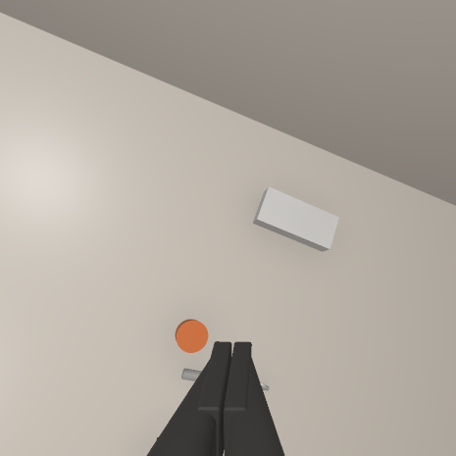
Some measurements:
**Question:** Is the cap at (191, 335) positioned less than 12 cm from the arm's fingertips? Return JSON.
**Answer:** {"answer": false}

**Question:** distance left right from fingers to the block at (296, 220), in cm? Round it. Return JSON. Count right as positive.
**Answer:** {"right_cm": 4}

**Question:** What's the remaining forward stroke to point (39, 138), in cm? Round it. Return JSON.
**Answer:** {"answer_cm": 25}

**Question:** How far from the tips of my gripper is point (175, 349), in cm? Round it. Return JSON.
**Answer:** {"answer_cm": 24}

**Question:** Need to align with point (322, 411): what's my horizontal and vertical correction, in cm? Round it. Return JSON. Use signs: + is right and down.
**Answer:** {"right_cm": 7, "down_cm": 20}

